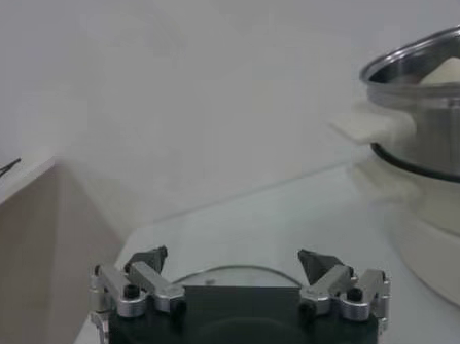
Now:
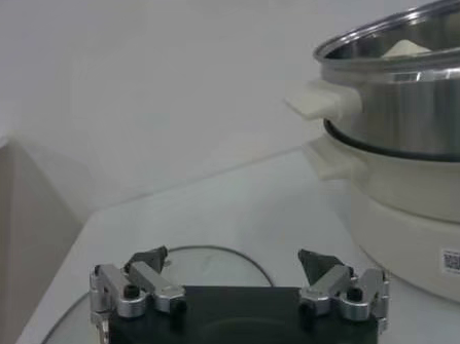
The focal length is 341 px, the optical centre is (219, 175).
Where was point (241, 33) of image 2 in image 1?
[279, 53]
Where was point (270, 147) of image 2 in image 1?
[308, 164]
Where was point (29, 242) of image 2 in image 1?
[73, 258]
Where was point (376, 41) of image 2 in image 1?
[423, 59]
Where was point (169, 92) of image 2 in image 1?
[208, 113]
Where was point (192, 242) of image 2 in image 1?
[235, 262]
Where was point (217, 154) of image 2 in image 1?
[256, 172]
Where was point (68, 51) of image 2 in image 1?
[113, 76]
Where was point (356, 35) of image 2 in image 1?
[402, 53]
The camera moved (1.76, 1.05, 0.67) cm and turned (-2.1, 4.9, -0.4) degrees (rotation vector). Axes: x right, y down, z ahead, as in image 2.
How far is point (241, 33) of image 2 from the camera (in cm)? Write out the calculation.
Same point in image 1: (279, 53)
Lens distortion: small
With the camera's turn undone = (279, 53) rotated by (2.1, -4.9, 0.4) degrees = (251, 41)
Disparity in x = 251 − 241 = 10 px
Pixels from centre = 251 − 219 = 32 px
Depth = (focal length × move right − pixels from centre × move ahead) ÷ disparity = (341 × 1.76 − 32 × 0.67) ÷ 10 = (600.16 − 21.44) ÷ 10 = 578.72 ÷ 10 = 57.9 cm
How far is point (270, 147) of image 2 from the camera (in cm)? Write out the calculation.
Same point in image 1: (308, 164)
Lens distortion: small
With the camera's turn undone = (308, 164) rotated by (2.1, -4.9, 0.4) degrees = (278, 152)
Disparity in x = 278 − 270 = 8 px, too small to triangulate
Estimated depth ≈ 64.8 cm
